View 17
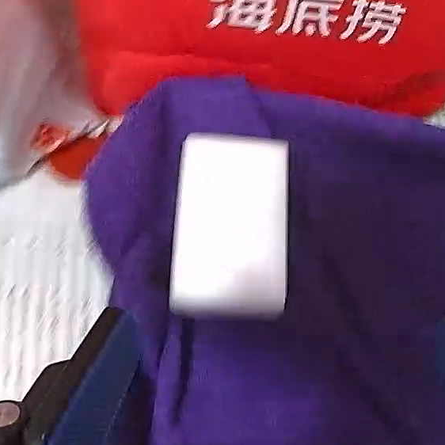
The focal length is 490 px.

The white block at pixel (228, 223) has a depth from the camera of 0.22 m.
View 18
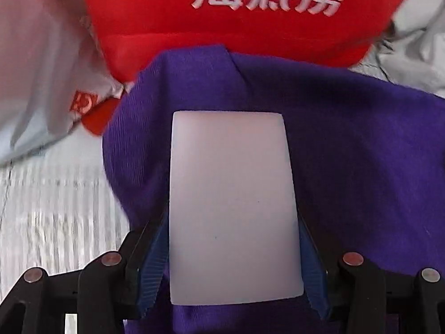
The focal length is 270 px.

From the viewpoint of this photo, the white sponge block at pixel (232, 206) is 0.10 m away.
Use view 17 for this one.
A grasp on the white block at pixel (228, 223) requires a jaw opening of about 0.05 m.
